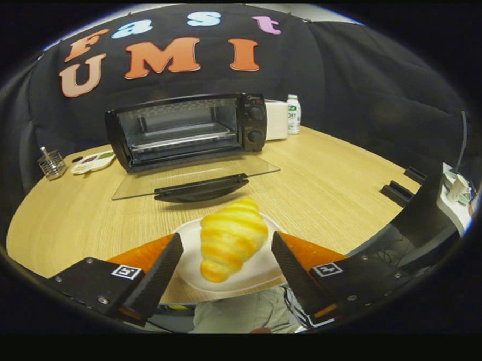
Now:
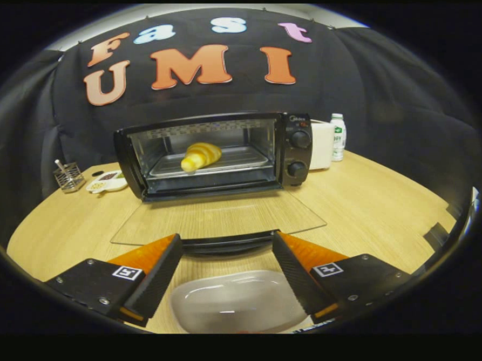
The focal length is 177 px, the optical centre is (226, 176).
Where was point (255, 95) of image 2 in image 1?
[220, 81]
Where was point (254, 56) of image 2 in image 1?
[223, 47]
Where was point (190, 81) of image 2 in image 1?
[162, 70]
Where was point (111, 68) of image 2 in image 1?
[88, 62]
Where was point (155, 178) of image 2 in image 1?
[139, 149]
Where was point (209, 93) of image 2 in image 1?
[178, 80]
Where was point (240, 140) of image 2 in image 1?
[208, 118]
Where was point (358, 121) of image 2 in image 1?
[317, 102]
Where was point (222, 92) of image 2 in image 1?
[190, 78]
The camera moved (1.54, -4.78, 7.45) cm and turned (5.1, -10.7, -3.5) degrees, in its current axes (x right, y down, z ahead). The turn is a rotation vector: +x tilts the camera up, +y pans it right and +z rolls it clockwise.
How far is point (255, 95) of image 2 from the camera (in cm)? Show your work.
In image 1: (220, 81)
Lens distortion: too large to triangulate
Depth by eye ≈ 76.2 cm
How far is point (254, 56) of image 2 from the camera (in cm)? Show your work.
In image 1: (223, 47)
Lens distortion: too large to triangulate
Depth by eye ≈ 66.1 cm
